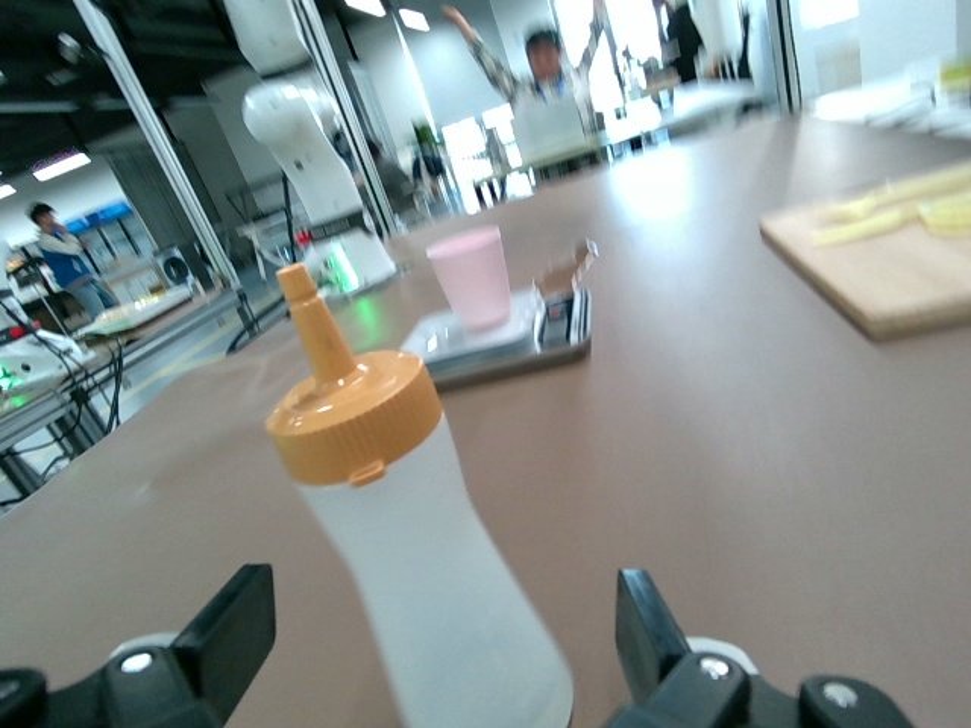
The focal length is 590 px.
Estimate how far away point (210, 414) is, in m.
0.744
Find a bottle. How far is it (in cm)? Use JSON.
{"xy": [417, 560], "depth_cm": 17.9}
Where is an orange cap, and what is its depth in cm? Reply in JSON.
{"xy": [354, 413], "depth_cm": 16.2}
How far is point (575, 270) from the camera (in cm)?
80.5
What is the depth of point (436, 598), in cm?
18.4
